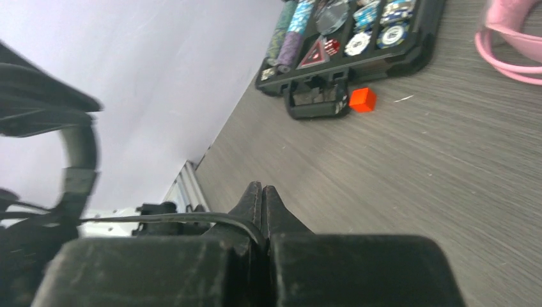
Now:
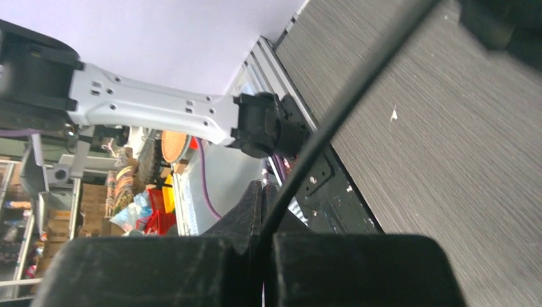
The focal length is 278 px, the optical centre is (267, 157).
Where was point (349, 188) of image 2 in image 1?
hidden
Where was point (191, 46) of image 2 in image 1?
[127, 169]
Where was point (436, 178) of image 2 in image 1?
hidden
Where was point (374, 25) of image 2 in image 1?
[251, 152]
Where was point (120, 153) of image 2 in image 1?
hidden
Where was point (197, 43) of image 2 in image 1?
[133, 167]
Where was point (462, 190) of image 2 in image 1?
hidden
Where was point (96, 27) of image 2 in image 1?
[45, 157]
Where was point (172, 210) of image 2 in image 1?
out of view
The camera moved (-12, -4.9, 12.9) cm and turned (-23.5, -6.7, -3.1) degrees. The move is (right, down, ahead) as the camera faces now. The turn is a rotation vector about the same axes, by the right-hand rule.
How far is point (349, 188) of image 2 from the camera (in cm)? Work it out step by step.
Same point in image 1: hidden, so can't triangulate
Depth by eye ≈ 39.9 cm
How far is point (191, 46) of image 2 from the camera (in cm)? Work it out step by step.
Same point in image 1: (127, 169)
Lens distortion: small
Corrected for the turn = (127, 169) rotated by (23.5, 6.7, 3.1) degrees = (160, 45)
Disparity in x = 160 - 191 = -31 px
Pixels from centre = 160 - 267 = -107 px
Depth = (focal length × move right - pixels from centre × move ahead) / disparity = (278 × (-12) - (-107) × 12.9) / (-31) = (-3336 - (-1380.3)) / (-31) = -1955.7 / (-31) = 63.1 cm
